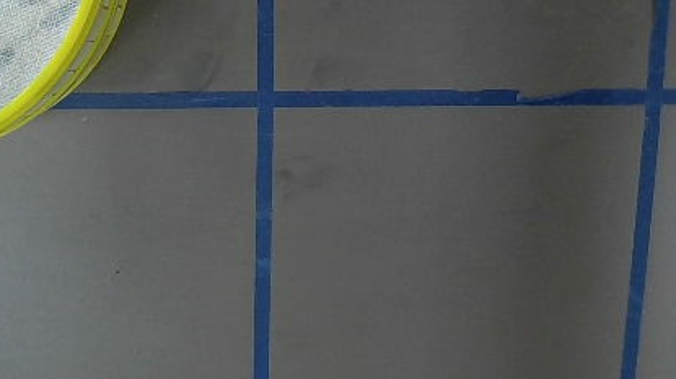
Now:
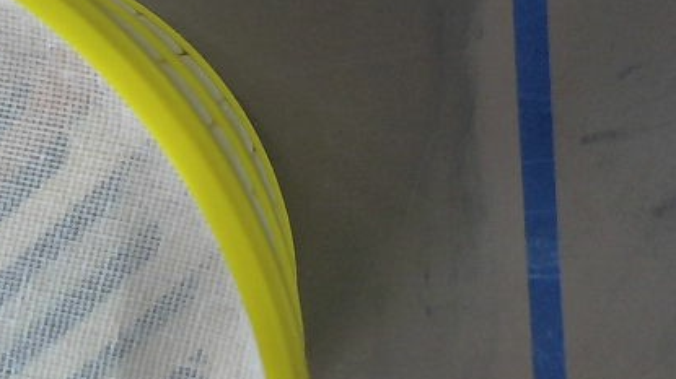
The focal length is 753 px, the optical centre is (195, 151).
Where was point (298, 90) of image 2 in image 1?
out of view
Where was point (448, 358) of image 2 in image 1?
[213, 14]
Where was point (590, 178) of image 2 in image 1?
out of view
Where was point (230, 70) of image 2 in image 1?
out of view
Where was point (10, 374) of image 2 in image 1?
out of view
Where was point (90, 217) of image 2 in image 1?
out of view
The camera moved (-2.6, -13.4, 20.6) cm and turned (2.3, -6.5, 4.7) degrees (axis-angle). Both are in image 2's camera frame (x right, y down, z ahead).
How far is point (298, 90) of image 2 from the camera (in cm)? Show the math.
In image 1: out of view, so can't triangulate
Estimated depth ≈ 23.7 cm
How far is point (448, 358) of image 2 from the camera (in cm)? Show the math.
In image 1: (213, 14)
Lens distortion: small
Without the rotation = (213, 14) rotated by (-2.3, 6.5, -4.7) degrees = (288, 39)
Parallax in y = 39 - 358 = -319 px
Pixels from centre = 39 - 151 = -112 px
Depth = (focal length × move down - pixels from centre × move ahead) / parallax = (753 × (-13.4) - (-112) × 20.6) / (-319) = (-10090.2 - (-2307.2)) / (-319) = -7783 / (-319) = 24.4 cm
